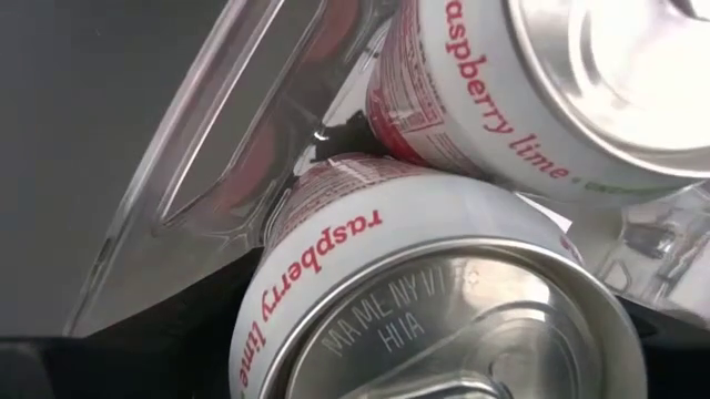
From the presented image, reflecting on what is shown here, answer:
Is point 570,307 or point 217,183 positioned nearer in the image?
point 570,307

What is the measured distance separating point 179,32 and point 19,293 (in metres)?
0.136

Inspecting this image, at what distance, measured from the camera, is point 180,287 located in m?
0.158

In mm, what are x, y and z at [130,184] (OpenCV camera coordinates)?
(-98, -8, 154)

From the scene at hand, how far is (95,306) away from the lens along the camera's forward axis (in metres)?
0.161

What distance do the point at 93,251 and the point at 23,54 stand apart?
85 mm

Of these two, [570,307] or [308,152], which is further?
[308,152]

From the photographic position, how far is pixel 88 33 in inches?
5.75

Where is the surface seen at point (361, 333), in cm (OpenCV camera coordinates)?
(0.0, 2.0, 5.6)

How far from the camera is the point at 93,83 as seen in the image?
0.149 m

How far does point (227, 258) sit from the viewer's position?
15.7 cm

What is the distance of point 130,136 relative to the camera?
0.501 ft

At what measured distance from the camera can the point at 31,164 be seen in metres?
0.153

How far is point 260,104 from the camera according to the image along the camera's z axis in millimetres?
148

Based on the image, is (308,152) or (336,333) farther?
(308,152)

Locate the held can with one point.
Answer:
(422, 289)

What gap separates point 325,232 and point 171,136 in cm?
11.7

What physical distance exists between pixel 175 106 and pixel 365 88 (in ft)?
0.260
